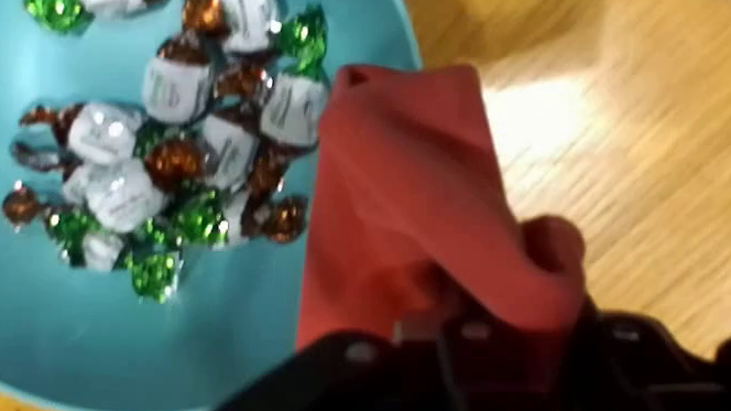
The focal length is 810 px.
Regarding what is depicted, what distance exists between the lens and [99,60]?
25.6 cm

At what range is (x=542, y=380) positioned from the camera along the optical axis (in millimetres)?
121

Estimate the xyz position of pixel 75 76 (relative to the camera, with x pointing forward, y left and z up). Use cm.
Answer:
(25.7, 9.3, 4.1)

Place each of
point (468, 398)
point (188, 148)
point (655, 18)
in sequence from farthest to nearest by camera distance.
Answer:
1. point (655, 18)
2. point (188, 148)
3. point (468, 398)

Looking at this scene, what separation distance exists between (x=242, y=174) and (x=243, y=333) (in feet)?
0.18

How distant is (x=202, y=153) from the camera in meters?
0.24

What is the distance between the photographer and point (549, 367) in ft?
0.42

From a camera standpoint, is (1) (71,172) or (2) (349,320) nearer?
(2) (349,320)

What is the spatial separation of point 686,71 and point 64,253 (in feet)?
0.68

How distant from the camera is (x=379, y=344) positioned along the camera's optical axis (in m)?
0.12

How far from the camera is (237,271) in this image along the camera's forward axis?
27.2 cm

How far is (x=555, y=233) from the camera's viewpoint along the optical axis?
0.485 ft

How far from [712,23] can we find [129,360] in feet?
0.72

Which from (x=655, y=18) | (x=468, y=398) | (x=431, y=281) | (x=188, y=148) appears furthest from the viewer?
(x=655, y=18)

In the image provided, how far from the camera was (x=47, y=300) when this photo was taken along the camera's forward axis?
0.840 feet

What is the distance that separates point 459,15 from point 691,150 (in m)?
0.09

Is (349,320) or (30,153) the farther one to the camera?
(30,153)

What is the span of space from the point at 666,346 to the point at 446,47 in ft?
0.54

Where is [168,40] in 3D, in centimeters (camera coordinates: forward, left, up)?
(23.7, 5.8, 4.8)

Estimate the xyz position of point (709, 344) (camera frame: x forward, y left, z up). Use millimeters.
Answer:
(305, -129, -52)

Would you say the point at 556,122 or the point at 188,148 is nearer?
the point at 188,148

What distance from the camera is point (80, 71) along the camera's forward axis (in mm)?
257

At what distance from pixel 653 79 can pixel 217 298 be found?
0.539ft
